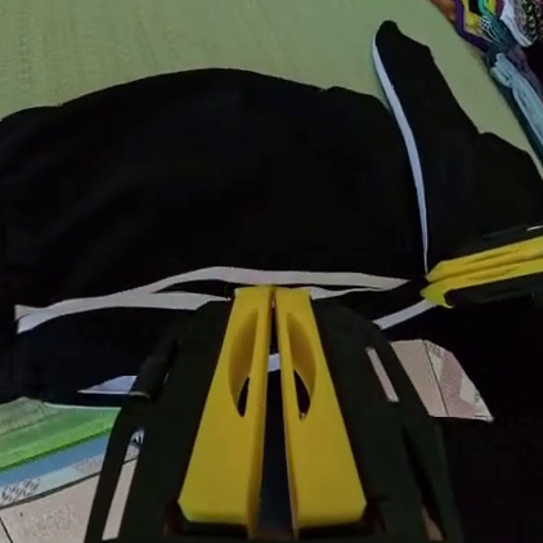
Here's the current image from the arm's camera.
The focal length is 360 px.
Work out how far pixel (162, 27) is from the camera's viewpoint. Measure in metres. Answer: 0.419
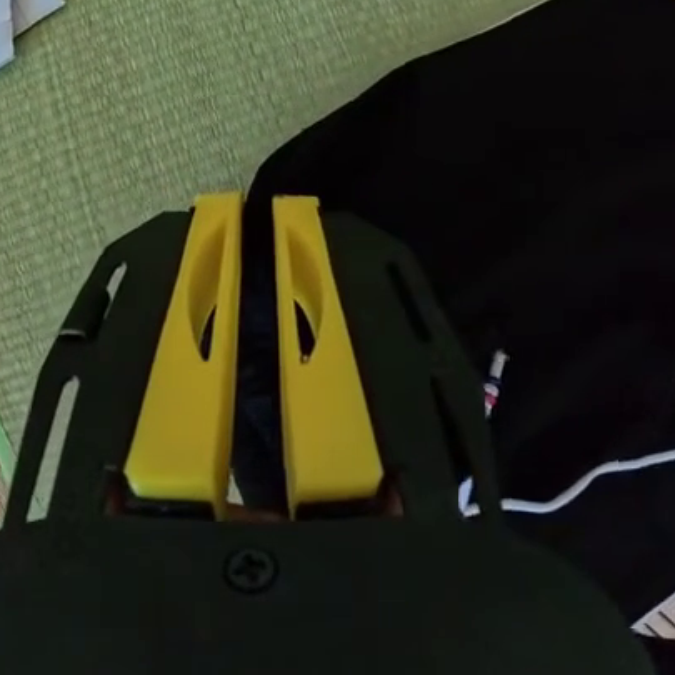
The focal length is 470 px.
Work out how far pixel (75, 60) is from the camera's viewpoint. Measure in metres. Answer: 0.225
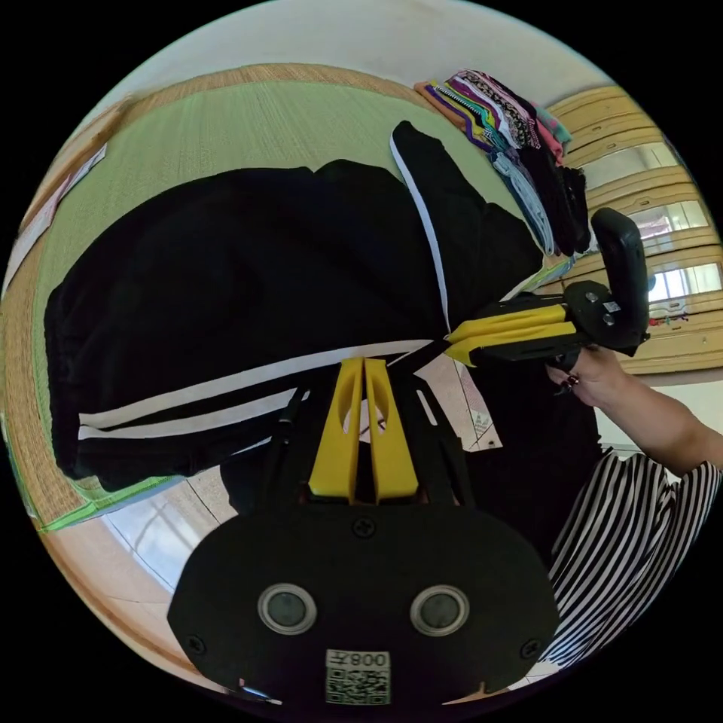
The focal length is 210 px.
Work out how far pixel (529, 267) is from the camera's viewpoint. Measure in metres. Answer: 0.465
